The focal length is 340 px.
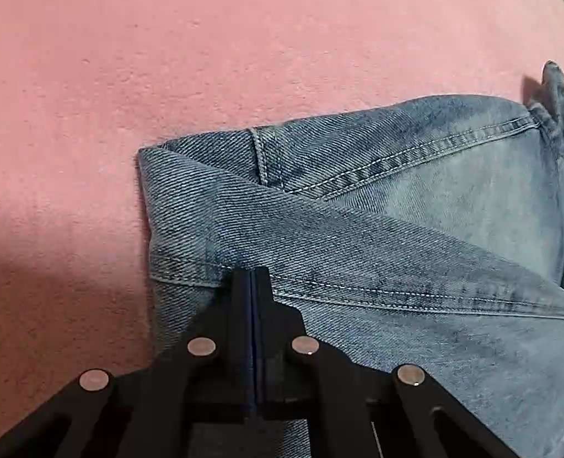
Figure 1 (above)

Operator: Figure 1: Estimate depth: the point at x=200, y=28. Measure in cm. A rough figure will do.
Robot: 11 centimetres
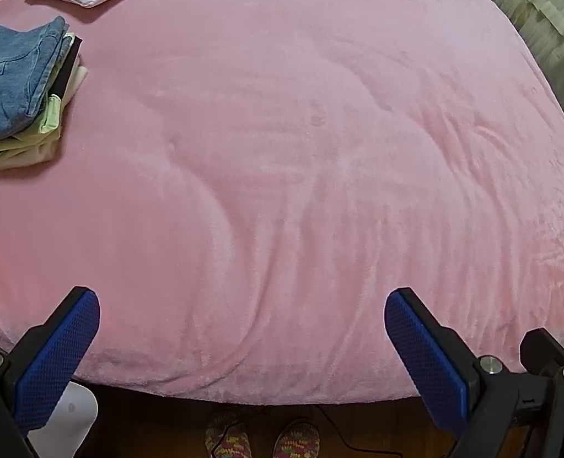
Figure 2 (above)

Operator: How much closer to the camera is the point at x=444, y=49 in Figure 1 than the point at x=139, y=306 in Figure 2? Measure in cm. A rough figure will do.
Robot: 22 centimetres
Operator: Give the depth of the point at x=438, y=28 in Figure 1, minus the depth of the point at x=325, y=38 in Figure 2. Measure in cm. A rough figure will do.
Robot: -43 centimetres
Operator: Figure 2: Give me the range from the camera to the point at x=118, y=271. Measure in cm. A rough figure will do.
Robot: 39 centimetres
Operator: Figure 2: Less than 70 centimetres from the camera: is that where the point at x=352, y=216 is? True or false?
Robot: true
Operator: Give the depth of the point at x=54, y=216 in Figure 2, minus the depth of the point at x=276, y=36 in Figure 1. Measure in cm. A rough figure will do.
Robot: 29 centimetres
